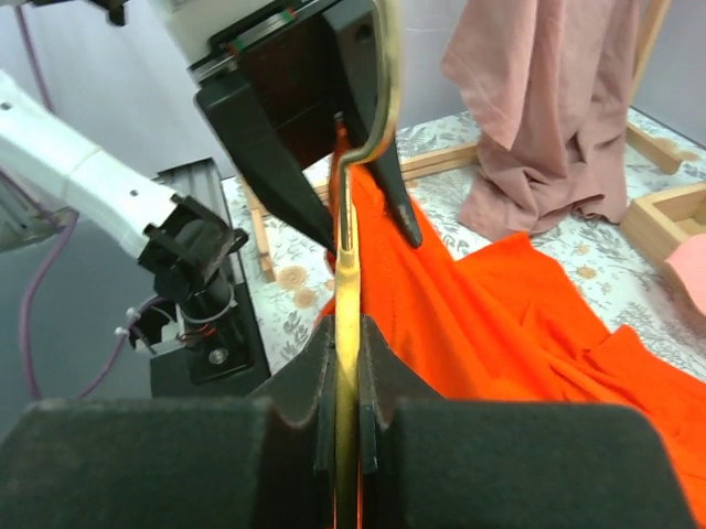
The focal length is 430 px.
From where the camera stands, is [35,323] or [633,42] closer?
[35,323]

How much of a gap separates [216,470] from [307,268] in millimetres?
534

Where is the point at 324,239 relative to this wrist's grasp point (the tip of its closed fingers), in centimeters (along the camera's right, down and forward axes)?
(-1.3, -3.4, 7.0)

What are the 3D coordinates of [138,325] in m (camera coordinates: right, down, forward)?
(-0.262, 0.069, 0.524)

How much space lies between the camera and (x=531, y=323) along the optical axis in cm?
45.9

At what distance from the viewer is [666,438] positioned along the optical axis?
358 mm

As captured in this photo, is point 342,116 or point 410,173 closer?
point 342,116

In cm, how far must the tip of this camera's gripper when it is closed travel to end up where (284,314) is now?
37.7

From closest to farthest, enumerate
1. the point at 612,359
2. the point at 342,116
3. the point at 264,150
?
the point at 264,150
the point at 342,116
the point at 612,359

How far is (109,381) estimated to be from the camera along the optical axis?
0.477 meters

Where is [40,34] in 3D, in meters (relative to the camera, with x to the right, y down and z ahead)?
(-0.403, -0.302, 0.552)

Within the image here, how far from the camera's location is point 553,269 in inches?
20.13

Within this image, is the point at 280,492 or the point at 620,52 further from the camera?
the point at 620,52

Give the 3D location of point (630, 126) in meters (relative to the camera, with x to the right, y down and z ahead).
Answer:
(0.433, -0.224, 0.670)

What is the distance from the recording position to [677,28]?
66.3cm

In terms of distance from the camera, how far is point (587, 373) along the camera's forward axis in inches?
16.15

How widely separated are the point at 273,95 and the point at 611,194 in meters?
0.553

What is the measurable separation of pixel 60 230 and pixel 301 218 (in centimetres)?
63.0

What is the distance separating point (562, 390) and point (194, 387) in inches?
14.34

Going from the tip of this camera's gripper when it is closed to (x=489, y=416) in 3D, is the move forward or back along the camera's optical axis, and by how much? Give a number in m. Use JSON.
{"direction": "back", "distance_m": 0.116}

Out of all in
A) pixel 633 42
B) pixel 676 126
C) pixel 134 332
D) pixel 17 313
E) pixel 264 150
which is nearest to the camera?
pixel 264 150

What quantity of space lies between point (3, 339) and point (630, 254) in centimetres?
77.9

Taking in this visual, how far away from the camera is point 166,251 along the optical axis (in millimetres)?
408

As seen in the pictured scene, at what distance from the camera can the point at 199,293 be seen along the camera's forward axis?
1.529 ft

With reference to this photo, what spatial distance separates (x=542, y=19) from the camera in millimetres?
416

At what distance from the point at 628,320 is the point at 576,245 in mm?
118

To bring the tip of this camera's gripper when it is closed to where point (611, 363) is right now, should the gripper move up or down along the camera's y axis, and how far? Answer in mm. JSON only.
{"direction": "down", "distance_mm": 72}
